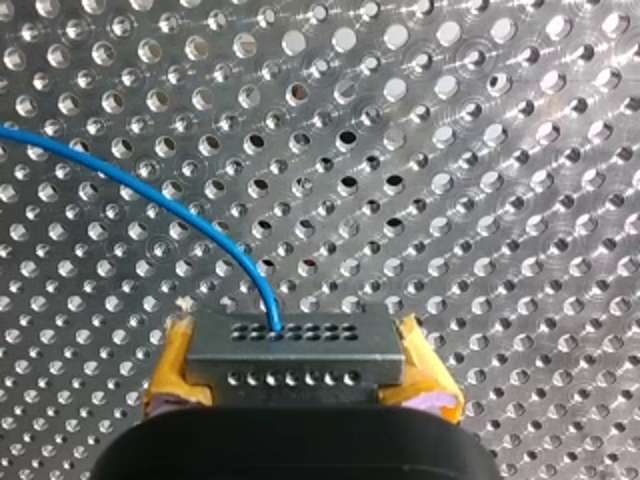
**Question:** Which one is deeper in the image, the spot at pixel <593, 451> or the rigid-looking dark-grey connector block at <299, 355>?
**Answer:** the spot at pixel <593, 451>

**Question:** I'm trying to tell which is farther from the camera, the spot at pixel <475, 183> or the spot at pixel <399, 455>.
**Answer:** the spot at pixel <475, 183>

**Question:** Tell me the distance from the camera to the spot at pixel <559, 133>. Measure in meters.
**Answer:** about 0.250 m

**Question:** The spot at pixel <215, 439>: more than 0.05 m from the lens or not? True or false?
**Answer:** true

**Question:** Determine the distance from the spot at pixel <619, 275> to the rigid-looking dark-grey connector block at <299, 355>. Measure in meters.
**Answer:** about 0.209 m

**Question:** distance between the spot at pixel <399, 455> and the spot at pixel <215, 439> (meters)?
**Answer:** about 0.024 m

